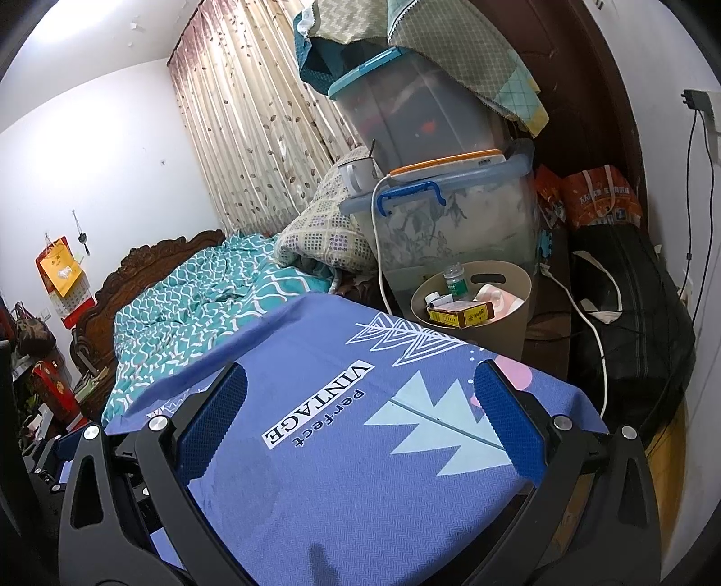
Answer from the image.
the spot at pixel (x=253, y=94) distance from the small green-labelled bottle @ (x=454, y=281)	190.7 cm
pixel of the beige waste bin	(x=504, y=310)
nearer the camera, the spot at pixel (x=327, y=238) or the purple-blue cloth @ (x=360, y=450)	The purple-blue cloth @ (x=360, y=450)
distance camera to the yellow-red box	38.2 cm
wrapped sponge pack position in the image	Not in view
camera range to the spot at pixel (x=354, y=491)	20.4 cm
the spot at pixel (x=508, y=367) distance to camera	26.0 cm
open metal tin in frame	No
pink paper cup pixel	No pink paper cup in this image
